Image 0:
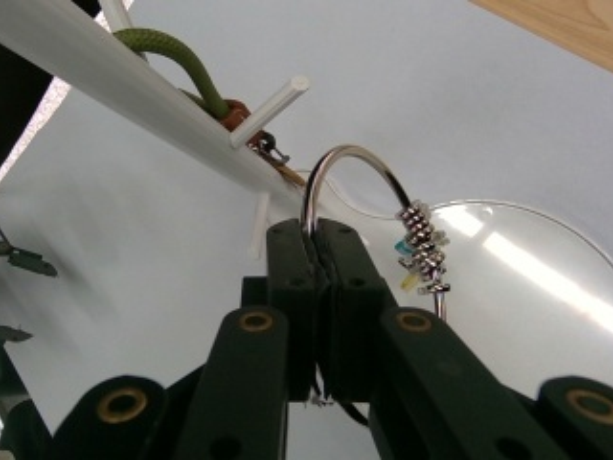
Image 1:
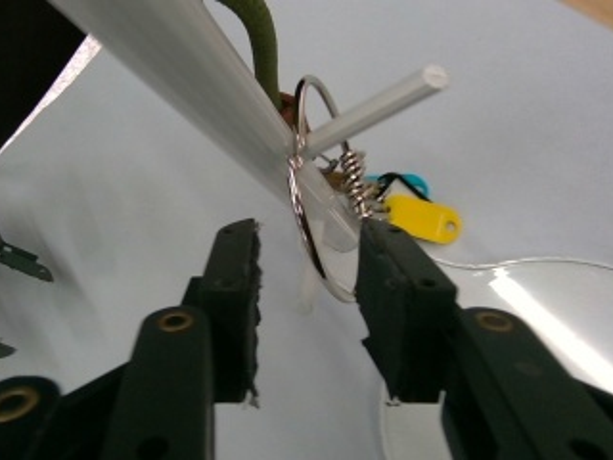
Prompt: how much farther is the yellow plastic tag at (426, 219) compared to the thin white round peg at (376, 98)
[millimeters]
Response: 135 mm.

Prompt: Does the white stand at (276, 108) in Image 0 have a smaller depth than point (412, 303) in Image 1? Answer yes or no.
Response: No.

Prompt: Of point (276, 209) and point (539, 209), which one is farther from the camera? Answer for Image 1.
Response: Point (276, 209).

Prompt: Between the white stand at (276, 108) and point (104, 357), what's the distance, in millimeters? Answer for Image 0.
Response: 306 mm.

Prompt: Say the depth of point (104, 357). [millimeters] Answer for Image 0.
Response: 359 mm.

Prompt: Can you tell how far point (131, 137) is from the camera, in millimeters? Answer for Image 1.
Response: 339 mm.

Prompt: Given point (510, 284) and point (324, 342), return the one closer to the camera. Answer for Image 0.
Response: Point (324, 342).

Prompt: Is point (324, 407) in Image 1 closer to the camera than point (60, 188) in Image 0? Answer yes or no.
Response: Yes.

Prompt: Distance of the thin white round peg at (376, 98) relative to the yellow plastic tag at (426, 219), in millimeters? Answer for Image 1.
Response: 147 mm.

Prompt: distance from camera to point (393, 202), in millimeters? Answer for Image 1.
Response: 251 mm.

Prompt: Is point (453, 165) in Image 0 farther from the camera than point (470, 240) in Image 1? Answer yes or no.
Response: Yes.

